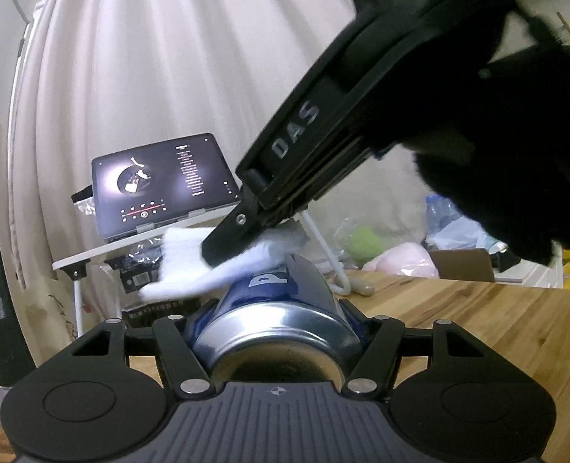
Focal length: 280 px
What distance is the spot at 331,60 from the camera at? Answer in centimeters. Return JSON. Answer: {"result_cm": 6.6}
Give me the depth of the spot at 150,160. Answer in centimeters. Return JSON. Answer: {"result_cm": 45.4}
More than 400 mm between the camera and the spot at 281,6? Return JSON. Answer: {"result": true}
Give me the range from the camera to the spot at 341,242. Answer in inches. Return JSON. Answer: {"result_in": 33.5}
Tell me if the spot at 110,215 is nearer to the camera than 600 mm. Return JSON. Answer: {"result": true}
